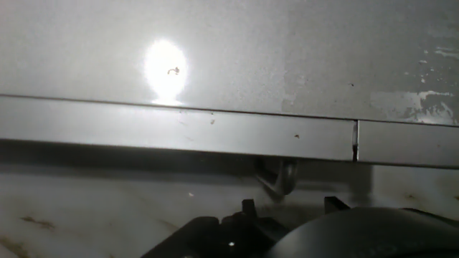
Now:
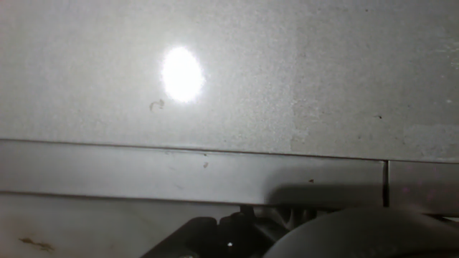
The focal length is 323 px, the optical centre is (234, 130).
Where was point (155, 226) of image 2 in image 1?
[149, 201]
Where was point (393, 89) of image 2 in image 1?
[363, 63]
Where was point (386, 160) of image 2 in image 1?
[356, 120]
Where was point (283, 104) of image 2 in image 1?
[276, 73]
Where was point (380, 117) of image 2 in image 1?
[352, 84]
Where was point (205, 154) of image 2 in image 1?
[212, 113]
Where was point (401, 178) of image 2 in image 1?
[368, 133]
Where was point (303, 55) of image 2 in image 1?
[293, 33]
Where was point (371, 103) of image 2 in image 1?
[345, 73]
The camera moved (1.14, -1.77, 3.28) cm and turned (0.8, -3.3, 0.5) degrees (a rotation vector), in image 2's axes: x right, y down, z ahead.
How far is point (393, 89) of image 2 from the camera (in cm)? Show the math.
Match in image 1: (363, 63)
Lens distortion: small
Without the rotation = (363, 63) rotated by (-0.8, 3.3, -0.5) degrees = (384, 65)
Parallax in y = 65 - 89 = -24 px
Pixels from centre = 65 - 130 = -65 px
Depth = (focal length * move down - pixels from centre * move ahead) / parallax = (323 * (-1.77) - (-65) * 3.28) / (-24) = (-571.71 - (-213.2)) / (-24) = -358.51 / (-24) = 14.9 cm
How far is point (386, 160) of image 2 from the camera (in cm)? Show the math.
Match in image 1: (356, 120)
Lens distortion: small
Without the rotation = (356, 120) rotated by (-0.8, 3.3, -0.5) degrees = (378, 123)
Parallax in y = 123 - 160 = -37 px
Pixels from centre = 123 - 130 = -7 px
Depth = (focal length * move down - pixels from centre * move ahead) / parallax = (323 * (-1.77) - (-7) * 3.28) / (-37) = (-571.71 - (-22.96)) / (-37) = -548.75 / (-37) = 14.8 cm
